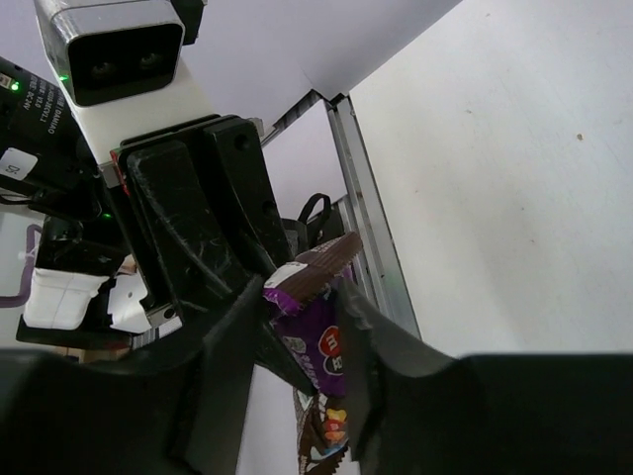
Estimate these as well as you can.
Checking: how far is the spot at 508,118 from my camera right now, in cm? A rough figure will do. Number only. 40
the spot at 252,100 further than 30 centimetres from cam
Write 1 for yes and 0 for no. 1
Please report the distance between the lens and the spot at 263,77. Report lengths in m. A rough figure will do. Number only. 0.59
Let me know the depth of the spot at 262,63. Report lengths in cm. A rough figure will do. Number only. 57
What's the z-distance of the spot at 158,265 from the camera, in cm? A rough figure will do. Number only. 19
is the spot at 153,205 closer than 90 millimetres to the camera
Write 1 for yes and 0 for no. 0
